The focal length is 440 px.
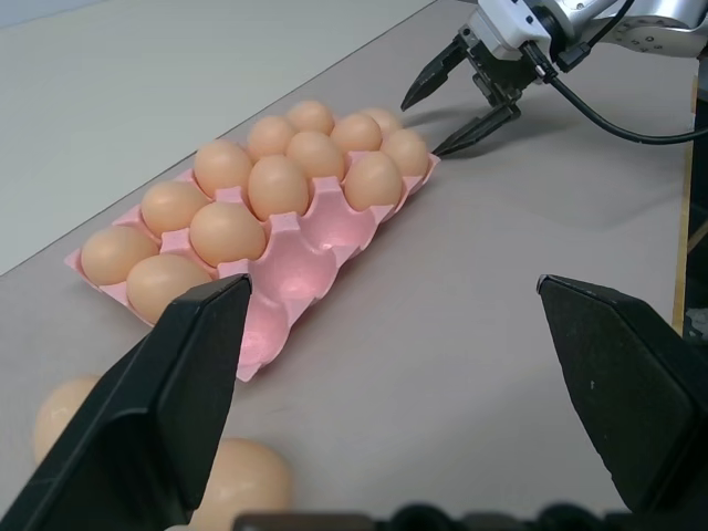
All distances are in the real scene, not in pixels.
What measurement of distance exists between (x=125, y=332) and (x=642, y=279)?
0.330 m

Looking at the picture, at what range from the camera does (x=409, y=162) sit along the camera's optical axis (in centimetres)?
30.8

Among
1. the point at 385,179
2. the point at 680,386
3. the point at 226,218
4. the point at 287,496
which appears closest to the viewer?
the point at 680,386

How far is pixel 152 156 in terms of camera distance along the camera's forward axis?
36.4 centimetres

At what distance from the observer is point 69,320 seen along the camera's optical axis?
9.90 inches

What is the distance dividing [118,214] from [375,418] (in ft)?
0.776

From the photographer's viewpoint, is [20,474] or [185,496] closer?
[185,496]

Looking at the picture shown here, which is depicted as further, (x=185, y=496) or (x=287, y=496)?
(x=287, y=496)

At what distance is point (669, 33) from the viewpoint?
31.7 centimetres

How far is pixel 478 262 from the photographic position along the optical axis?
0.968 feet

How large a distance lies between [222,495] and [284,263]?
12.1 centimetres

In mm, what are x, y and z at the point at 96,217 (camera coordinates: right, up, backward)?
(-186, 36, -311)

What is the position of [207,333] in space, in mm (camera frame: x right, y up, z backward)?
(-25, -11, -74)

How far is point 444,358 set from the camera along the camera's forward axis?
0.242 metres

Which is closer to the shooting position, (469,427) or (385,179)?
(469,427)

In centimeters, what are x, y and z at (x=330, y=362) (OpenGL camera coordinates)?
(-1.3, -5.2, -24.0)

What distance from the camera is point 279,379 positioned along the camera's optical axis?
9.14 inches

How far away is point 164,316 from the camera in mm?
75

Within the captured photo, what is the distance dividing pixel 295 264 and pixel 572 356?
18.0cm

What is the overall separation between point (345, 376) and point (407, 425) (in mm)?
41

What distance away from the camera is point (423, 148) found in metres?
0.314

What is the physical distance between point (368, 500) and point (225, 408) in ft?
0.441

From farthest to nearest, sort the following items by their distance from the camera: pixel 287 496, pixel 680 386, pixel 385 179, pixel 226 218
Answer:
pixel 385 179 → pixel 226 218 → pixel 287 496 → pixel 680 386
